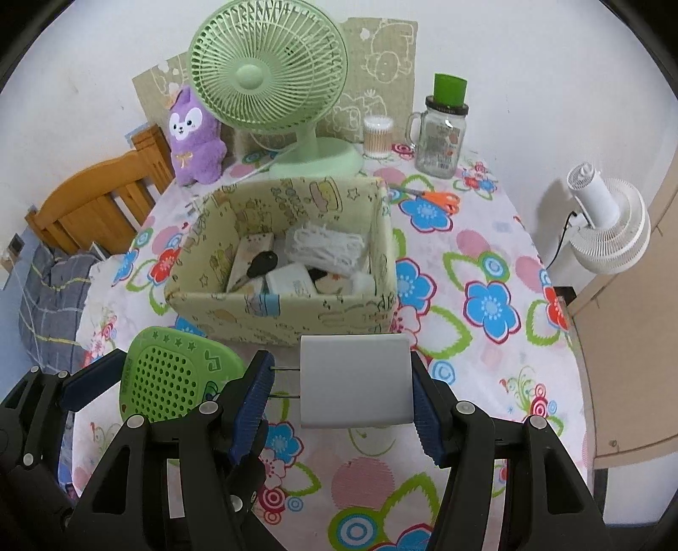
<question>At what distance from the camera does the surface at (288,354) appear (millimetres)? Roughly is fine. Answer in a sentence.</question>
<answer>The distance from the camera to the surface at (288,354) is 262 mm.</answer>
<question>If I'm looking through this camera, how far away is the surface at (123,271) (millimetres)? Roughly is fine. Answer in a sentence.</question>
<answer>The range from the camera to the surface at (123,271) is 350 mm.</answer>
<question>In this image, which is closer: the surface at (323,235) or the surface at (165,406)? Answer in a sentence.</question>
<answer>Between the surface at (165,406) and the surface at (323,235), the nearer to the camera turns out to be the surface at (165,406).</answer>
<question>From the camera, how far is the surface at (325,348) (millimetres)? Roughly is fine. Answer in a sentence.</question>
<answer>As far as I can tell, the surface at (325,348) is 102 mm from the camera.</answer>
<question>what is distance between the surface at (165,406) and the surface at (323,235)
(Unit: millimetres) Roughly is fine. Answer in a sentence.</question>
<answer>From the surface at (165,406) to the surface at (323,235) it is 227 mm.</answer>
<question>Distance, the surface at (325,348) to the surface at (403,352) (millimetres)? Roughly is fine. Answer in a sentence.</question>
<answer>As the crow flies, the surface at (325,348) to the surface at (403,352) is 31 mm.</answer>
